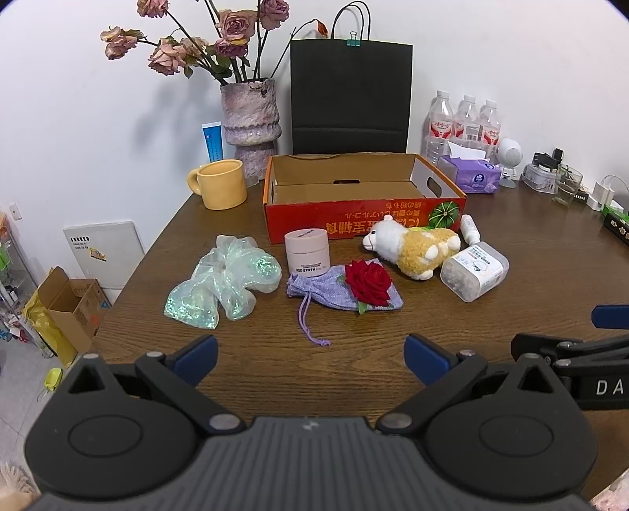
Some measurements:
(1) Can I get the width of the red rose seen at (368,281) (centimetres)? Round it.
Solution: approximately 5 centimetres
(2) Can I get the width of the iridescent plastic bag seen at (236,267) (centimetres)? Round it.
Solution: approximately 12 centimetres
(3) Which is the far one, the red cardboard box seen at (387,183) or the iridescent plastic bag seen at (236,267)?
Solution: the red cardboard box
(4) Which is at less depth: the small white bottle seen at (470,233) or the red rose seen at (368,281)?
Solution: the red rose
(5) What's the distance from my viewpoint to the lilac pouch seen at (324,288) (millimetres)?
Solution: approximately 349 millimetres
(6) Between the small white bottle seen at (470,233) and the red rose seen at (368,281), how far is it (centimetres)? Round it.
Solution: approximately 24 centimetres
